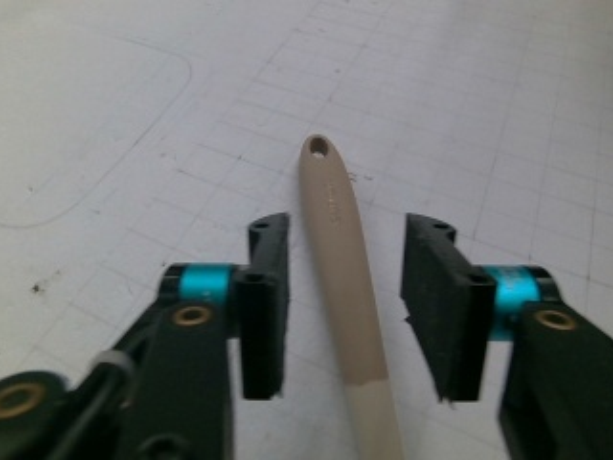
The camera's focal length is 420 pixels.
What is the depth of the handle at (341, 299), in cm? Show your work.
Physical size ≈ 1.9 cm
Edge pixels: (323, 304), (372, 293)
Size in the image = √((372 − 323)² + (304 − 293)²) = 50 px
Distance = focal length × physical size / size in the image = 420 × 1.9 / 50 = 16.0 cm
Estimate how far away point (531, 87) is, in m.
0.24
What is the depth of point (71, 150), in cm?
21.5
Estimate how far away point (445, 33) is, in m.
0.27
